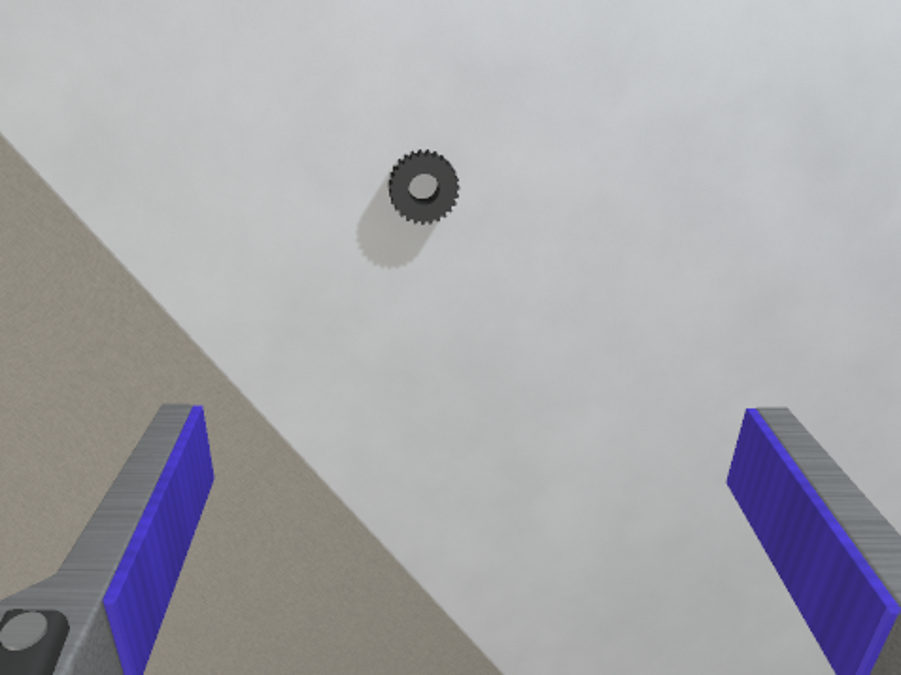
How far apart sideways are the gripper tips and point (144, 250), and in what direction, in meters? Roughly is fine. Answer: left by 0.13 meters
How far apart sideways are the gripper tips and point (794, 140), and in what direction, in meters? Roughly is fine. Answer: right by 0.16 meters
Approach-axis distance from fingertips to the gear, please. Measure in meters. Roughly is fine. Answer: about 0.21 meters
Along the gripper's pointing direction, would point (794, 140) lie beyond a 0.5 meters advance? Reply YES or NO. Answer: NO
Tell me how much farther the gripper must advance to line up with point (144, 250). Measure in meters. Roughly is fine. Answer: about 0.21 meters
